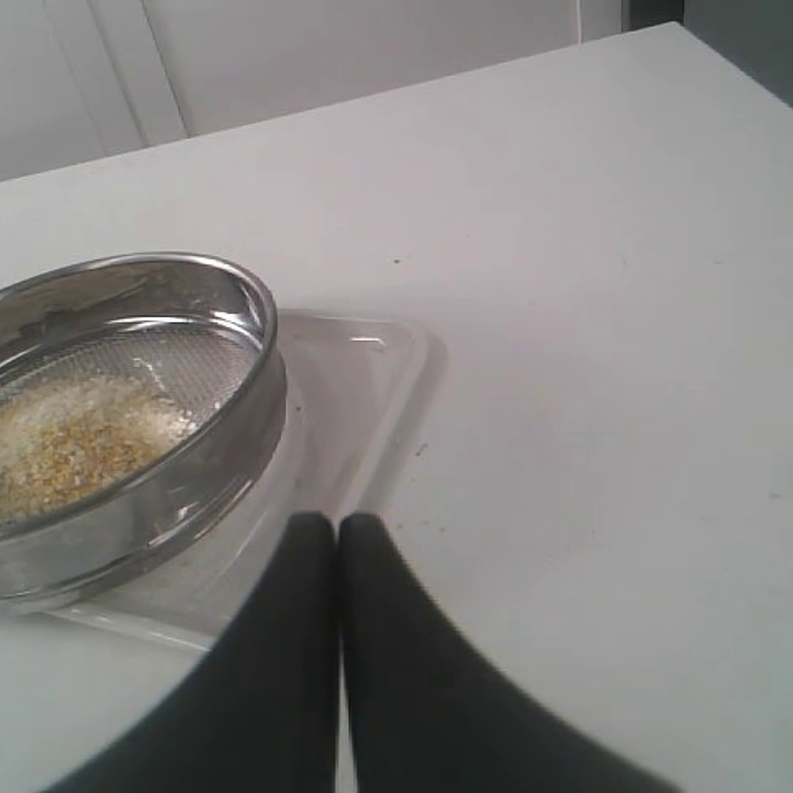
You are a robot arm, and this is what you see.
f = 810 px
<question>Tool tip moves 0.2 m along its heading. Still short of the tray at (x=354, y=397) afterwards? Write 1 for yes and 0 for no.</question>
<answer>1</answer>
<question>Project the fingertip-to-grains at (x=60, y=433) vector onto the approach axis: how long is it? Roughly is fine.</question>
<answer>0.23 m</answer>
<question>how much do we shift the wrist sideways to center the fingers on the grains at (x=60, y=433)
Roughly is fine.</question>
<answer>Left: 0.11 m</answer>
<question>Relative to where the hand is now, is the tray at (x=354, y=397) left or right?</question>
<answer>Right</answer>
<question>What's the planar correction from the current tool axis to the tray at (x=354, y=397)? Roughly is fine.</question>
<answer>Right: 0.02 m and down: 0.07 m</answer>
